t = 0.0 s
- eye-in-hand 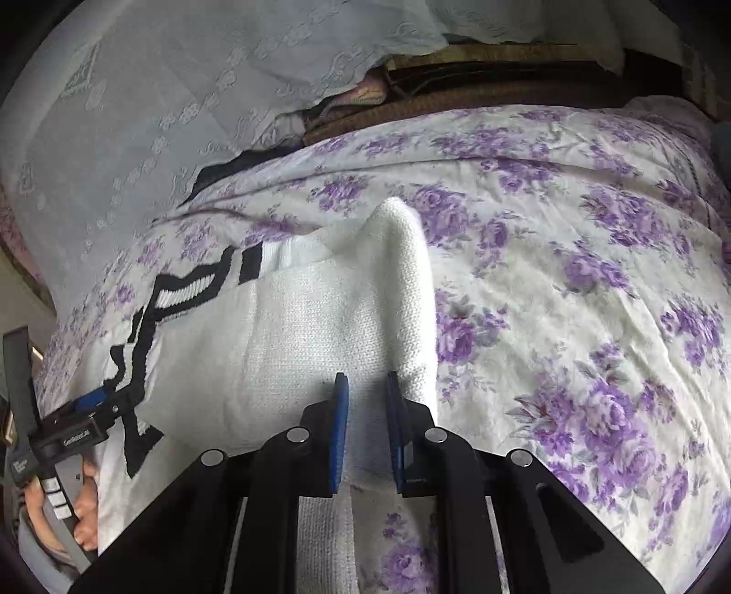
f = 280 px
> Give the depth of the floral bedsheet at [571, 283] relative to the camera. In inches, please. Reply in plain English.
The floral bedsheet at [571, 283] sits about 4.5 inches away.
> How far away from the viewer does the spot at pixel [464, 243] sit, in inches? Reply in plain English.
It's 6.2 inches away.
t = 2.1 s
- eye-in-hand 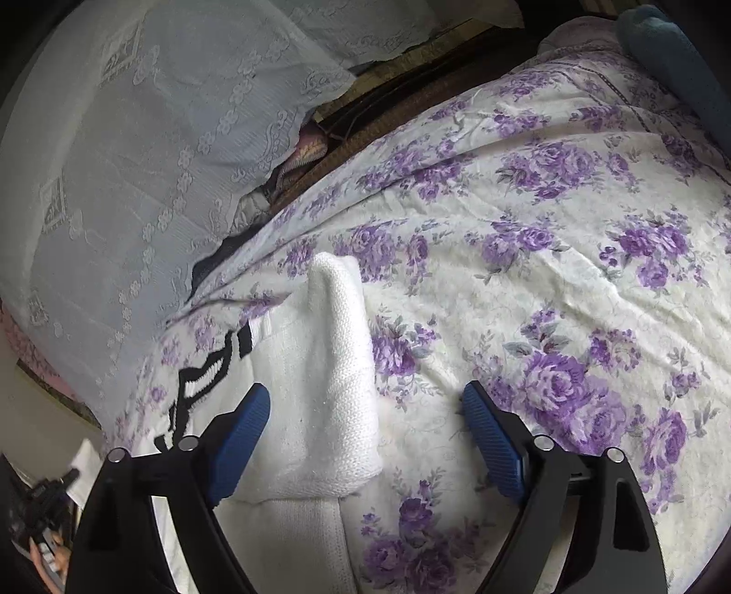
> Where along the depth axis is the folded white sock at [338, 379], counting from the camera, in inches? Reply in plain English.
About 5.3 inches from the camera.
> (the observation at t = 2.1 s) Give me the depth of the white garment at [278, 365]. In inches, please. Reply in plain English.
The white garment at [278, 365] sits about 7.5 inches away.
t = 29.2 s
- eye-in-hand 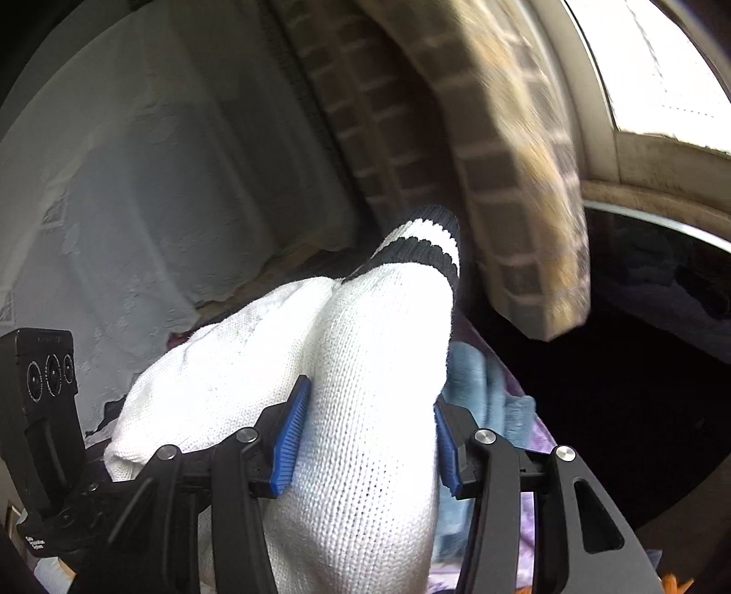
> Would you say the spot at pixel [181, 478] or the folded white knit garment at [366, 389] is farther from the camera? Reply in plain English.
The folded white knit garment at [366, 389] is farther.
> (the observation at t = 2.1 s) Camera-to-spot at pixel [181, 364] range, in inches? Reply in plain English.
It's 15.7 inches away.
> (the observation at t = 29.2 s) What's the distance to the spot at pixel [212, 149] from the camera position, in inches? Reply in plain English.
About 18.0 inches.
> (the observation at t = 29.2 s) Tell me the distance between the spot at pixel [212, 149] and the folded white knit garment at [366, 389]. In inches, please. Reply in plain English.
Around 24.2 inches.
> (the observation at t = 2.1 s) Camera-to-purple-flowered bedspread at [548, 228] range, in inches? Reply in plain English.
4.6 inches from the camera.
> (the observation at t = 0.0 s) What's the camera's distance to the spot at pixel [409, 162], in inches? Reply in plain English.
Its depth is about 8.4 inches.
